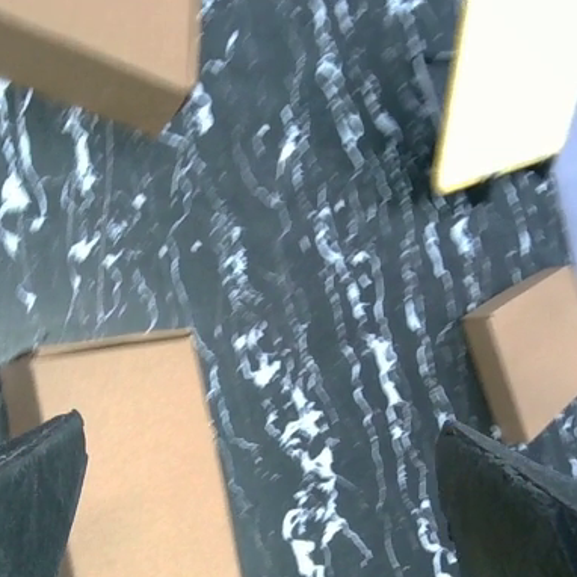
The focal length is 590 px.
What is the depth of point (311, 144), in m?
0.498
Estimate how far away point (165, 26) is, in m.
0.364
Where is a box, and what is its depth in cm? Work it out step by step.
Location: (532, 337)
Endpoints: (513, 287), (558, 412)
Apparent size = √((558 - 513)² + (412 - 287)²) = 133 px
Physical size ≈ 13.8 cm
Distance = focal length × physical size / apparent size = 590 × 13.8 / 133 = 61.2 cm
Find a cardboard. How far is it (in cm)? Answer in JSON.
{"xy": [115, 55], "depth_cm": 34.0}
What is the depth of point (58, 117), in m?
0.366
